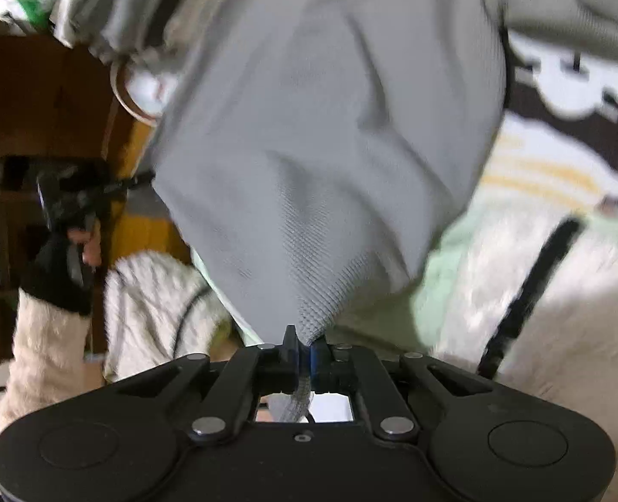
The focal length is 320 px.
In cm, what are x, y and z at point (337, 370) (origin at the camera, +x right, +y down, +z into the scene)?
(0.9, 3.7, 9.2)

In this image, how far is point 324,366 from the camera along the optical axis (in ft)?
0.31

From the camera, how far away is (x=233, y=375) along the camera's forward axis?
7.7 cm

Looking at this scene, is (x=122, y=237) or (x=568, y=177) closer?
(x=568, y=177)

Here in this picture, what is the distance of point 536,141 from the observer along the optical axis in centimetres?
16.4

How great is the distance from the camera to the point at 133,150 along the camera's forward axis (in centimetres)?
77.7

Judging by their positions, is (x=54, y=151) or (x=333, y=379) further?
(x=54, y=151)

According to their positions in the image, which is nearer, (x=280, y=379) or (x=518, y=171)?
(x=280, y=379)

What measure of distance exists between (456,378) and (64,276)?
45.7 cm

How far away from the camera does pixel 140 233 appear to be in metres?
0.72

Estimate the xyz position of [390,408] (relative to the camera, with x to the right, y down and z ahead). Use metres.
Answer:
(0.018, 0.034, 0.062)

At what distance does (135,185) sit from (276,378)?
16.41 inches

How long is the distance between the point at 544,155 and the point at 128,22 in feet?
2.15

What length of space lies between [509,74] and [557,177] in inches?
3.27

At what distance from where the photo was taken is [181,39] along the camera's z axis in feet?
1.64

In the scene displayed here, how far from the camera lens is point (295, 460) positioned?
0.05 m

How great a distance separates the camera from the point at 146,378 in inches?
2.86
